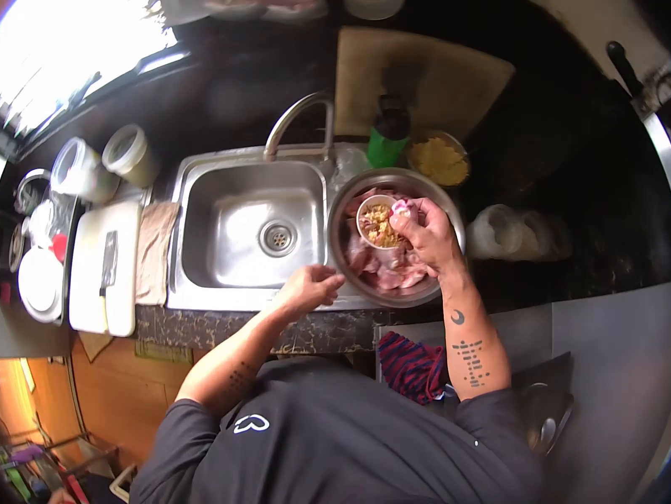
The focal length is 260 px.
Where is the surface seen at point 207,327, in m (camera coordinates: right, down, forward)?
(-0.306, 0.180, 0.546)

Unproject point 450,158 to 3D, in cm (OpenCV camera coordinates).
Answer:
(30.3, -24.5, 59.8)

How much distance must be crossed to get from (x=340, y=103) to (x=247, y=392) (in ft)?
2.01

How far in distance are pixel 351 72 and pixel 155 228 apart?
0.64 metres

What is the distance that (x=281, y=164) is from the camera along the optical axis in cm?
65.2

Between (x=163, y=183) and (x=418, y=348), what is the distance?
0.79 m

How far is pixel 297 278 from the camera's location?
41.1cm

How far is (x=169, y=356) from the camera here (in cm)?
125.8

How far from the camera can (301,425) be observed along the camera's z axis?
22.7cm

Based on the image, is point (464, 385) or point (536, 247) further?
point (536, 247)

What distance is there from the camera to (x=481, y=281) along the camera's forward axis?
1.877 ft

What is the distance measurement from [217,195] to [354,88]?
513mm

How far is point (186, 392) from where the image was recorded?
11.22 inches

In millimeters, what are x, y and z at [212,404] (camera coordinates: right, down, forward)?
(-170, 213, 283)

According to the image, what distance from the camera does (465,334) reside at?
32.0cm

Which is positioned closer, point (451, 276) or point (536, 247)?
point (451, 276)

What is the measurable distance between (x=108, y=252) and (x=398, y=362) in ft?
2.73

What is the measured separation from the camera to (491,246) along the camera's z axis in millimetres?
497

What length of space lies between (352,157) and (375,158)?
51mm

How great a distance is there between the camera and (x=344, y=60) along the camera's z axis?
41.4 centimetres
